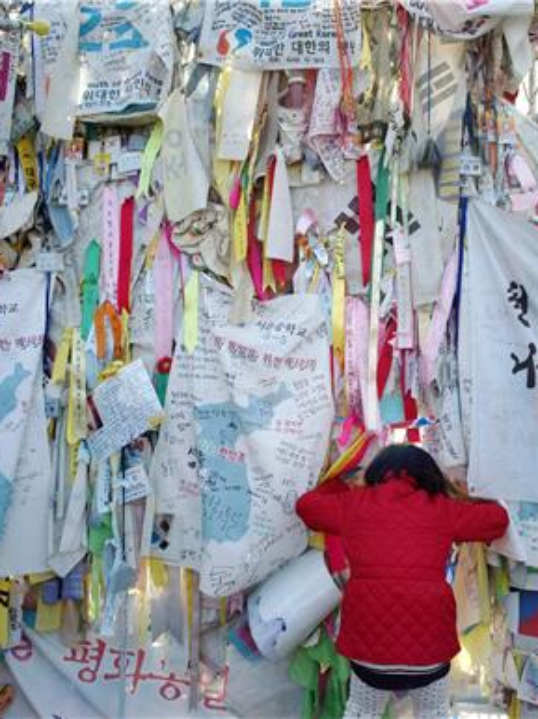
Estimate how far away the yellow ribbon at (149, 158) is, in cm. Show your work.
Endpoints: (159, 120), (139, 197)
Physical size ≈ 37.6 cm
Size in the image = sqrt((159 - 139)^2 + (197 - 120)^2) = 80 px
Focal length ≈ 950 px
Depth = focal length * physical size / size in the image = 950 * 37.6 / 80 = 446.5 cm
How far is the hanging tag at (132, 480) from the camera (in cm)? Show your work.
Endpoints: (130, 466), (137, 500)
Physical size ≈ 16.3 cm
Size in the image = sqrt((137 - 130)^2 + (500 - 466)^2) = 35 px
Depth = focal length * physical size / size in the image = 950 * 16.3 / 35 = 442.4 cm
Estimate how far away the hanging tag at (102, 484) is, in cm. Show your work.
Endpoints: (102, 460), (100, 516)
Physical size ≈ 26.0 cm
Size in the image = sqrt((102 - 100)^2 + (516 - 460)^2) = 56 px
Depth = focal length * physical size / size in the image = 950 * 26.0 / 56 = 441.1 cm
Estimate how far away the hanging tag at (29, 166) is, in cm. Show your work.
Endpoints: (23, 135), (34, 191)
Physical size ≈ 27.2 cm
Size in the image = sqrt((34 - 23)^2 + (191 - 135)^2) = 57 px
Depth = focal length * physical size / size in the image = 950 * 27.2 / 57 = 453.3 cm
